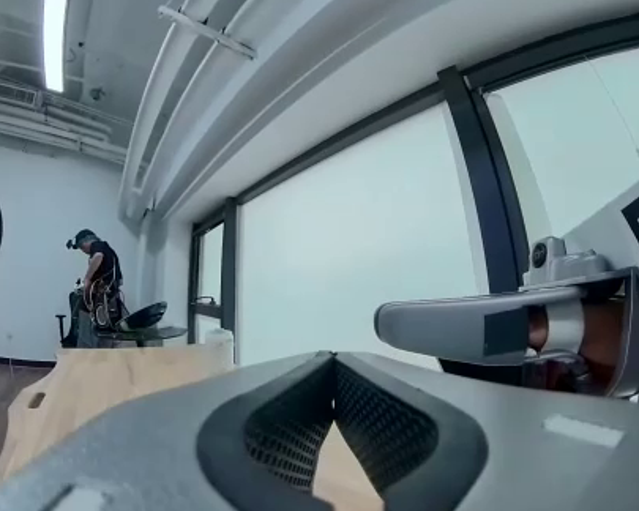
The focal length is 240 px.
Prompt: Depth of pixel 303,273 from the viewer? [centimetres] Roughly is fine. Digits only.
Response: 123

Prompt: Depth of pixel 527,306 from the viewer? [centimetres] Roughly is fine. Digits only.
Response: 8

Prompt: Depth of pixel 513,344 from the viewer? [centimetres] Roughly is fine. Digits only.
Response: 8

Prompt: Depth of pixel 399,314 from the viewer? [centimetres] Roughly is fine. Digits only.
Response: 12

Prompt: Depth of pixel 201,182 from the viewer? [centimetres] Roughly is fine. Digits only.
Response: 158

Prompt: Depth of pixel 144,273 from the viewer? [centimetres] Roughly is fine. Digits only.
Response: 251

